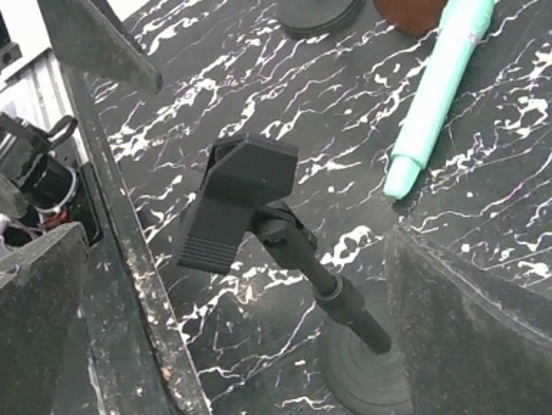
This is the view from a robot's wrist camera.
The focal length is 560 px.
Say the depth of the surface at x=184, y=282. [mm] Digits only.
569
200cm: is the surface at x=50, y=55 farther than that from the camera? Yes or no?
no
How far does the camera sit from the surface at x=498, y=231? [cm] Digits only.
46.8
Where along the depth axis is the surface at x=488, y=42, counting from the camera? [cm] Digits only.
55.2
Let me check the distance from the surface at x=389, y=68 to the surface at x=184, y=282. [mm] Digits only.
305
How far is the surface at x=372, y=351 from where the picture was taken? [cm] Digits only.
44.8
